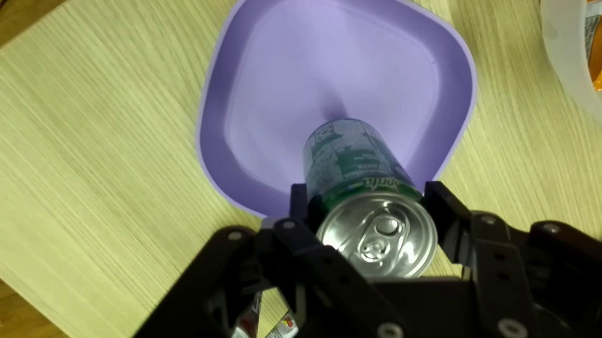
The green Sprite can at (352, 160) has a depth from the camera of 16.6cm.
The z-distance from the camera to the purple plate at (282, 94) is 26.7cm.
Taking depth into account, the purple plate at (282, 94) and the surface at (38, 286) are 31.7cm apart.
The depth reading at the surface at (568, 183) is 30.1cm.
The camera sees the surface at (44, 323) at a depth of 135.3cm.
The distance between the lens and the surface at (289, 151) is 28.6cm.
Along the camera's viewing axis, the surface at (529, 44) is 25.4cm out.
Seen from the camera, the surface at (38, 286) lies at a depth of 34.5cm.
